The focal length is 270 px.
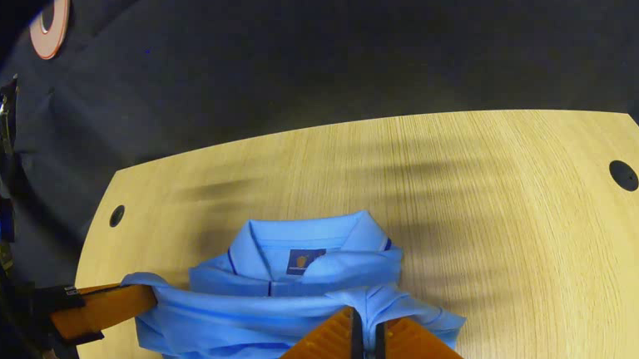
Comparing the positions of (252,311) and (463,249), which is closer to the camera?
(252,311)

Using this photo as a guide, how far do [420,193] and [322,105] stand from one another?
0.188 m

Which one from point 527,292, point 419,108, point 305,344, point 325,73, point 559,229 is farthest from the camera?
point 419,108

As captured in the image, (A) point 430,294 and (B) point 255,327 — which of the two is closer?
(B) point 255,327

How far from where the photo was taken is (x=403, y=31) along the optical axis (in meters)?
0.223

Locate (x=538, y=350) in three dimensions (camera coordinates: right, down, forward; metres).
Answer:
(0.176, 0.164, 0.120)

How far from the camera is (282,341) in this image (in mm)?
160

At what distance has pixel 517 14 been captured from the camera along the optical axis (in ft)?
0.542

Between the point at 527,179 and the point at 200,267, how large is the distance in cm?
40.3

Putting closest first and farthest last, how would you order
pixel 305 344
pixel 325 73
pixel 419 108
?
pixel 305 344, pixel 325 73, pixel 419 108

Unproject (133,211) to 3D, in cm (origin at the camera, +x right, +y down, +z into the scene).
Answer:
(-37.8, 6.4, 43.8)

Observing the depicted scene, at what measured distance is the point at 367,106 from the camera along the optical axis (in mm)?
348

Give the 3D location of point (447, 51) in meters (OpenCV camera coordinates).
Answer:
(0.132, -0.163, 0.236)

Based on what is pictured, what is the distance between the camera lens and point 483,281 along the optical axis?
18.8cm

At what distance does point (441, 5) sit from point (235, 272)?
0.377 meters

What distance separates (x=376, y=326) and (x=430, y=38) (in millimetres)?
287

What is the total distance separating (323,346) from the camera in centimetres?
9.5

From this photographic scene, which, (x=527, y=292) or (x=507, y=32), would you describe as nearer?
(x=527, y=292)

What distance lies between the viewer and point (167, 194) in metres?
0.431

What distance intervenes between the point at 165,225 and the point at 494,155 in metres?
0.490

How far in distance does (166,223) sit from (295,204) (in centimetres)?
23.2

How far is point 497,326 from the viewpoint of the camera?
154 millimetres

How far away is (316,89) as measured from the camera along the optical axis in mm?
321
